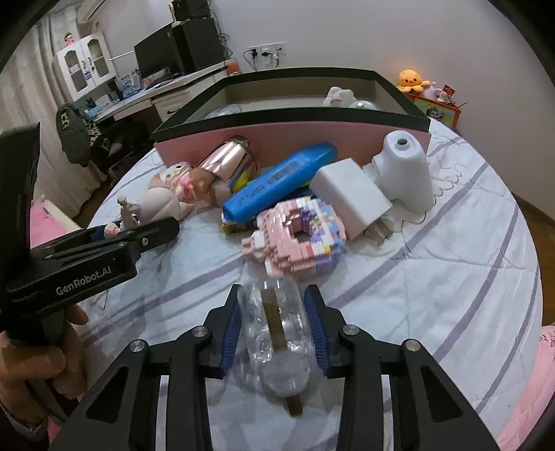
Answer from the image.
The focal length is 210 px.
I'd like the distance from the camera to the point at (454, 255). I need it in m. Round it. Estimated at 0.11 meters.
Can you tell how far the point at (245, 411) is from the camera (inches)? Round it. Its depth is about 3 inches.
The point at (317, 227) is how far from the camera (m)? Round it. I'd say 0.13 meters.
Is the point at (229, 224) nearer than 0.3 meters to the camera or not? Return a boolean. true
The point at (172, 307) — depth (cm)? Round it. The depth is 13 centimeters.
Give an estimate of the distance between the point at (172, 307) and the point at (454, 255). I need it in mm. ~204 millimeters
